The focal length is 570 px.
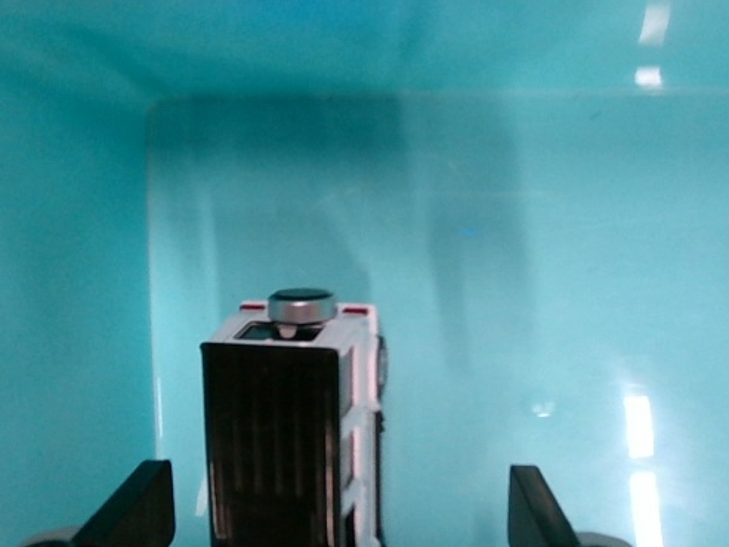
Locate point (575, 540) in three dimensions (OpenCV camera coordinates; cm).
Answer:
(4.3, 5.4, 11.4)

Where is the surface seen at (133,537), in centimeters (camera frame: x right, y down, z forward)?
(-5.1, 5.9, 12.9)

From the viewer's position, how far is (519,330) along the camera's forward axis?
7.31 inches

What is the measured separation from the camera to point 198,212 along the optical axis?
20.5 centimetres

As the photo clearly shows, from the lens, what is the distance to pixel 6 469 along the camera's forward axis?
15.8cm

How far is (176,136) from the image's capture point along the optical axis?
0.668 feet

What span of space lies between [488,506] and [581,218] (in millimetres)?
102

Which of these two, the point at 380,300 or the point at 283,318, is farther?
the point at 380,300

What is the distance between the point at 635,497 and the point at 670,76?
13.4cm

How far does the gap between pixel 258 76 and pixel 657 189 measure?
12.9cm

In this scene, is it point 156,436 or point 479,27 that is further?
point 156,436

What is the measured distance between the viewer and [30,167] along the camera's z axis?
163 mm

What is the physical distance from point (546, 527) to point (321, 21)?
0.128 m

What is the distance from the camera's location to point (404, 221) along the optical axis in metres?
0.190

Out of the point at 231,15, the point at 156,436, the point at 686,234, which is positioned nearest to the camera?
the point at 231,15

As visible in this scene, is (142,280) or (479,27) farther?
(142,280)

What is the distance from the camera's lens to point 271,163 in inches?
7.77

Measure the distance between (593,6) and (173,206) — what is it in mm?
148

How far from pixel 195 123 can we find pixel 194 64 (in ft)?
0.106

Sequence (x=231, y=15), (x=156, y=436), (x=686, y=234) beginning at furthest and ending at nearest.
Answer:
(x=156, y=436), (x=686, y=234), (x=231, y=15)

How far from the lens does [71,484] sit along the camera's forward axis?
0.588ft

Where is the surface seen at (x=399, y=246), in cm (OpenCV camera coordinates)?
(1.2, -0.9, 19.1)

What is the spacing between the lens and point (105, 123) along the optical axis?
0.189 metres
